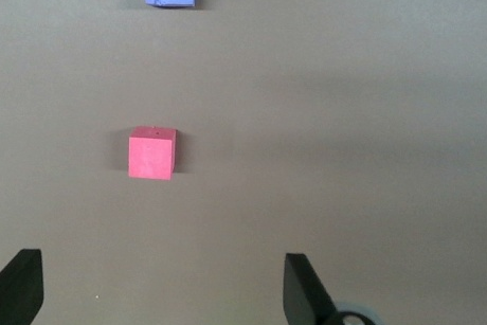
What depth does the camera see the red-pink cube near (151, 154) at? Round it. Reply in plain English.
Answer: 57 cm or so.
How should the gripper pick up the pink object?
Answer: Center the jaws over it and close them gently on two opposite sides.
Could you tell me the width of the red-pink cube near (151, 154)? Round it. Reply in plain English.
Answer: It measures about 7 cm.
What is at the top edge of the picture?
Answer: A blue block, partly cut off
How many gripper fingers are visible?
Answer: Two
